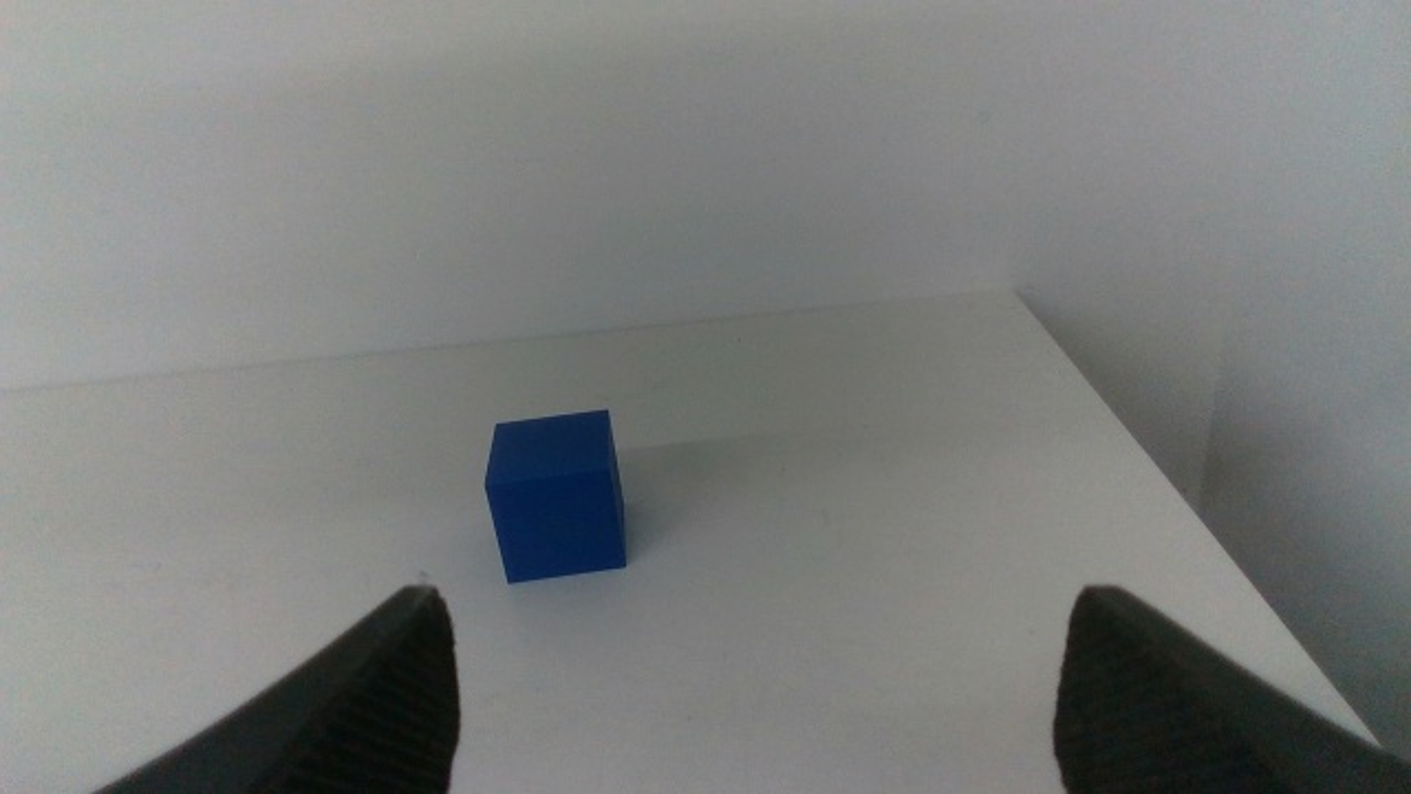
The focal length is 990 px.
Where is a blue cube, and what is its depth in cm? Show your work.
Pixel: (556, 497)
Opposite edges: (543, 417), (565, 574)
Span in pixels = sqrt((565 - 543)^2 + (574 - 417)^2) = 159 px
Actual span ≈ 6.8 cm
Depth = focal length * actual span / span in pixels = 990 * 6.8 / 159 = 42.3 cm
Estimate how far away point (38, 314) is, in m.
0.616
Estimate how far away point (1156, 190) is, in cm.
61.3
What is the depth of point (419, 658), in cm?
10.5
